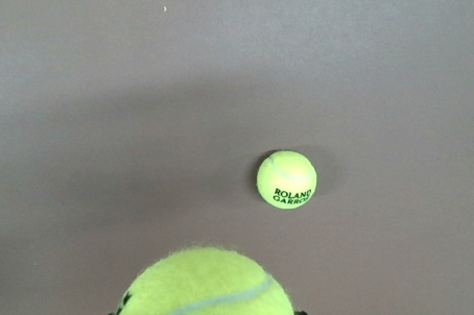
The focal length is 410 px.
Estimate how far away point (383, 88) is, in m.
0.47
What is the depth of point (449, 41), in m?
0.45
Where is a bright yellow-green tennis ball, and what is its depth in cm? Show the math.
Pixel: (286, 174)
Edges: (257, 179), (315, 179)
Span in the image = 315 - 257 = 58 px
Actual span: about 6.5 cm
Distance from the camera = focal length * actual span / span in the image = 410 * 6.5 / 58 = 45.9 cm
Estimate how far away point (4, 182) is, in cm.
50.8
